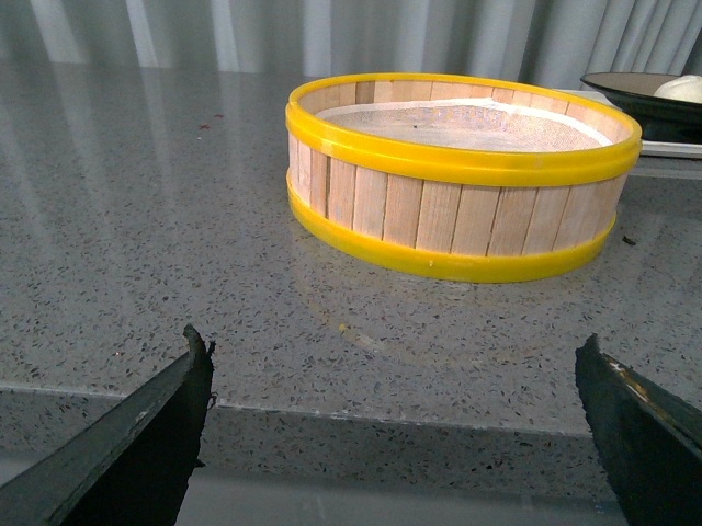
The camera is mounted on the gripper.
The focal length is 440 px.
- Tool tip moves 20 centimeters along its heading. Still short of the steamer basket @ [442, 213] afterwards? True or false?
- false
- Should the hand be moved left or right to match up with the steamer basket?
- right
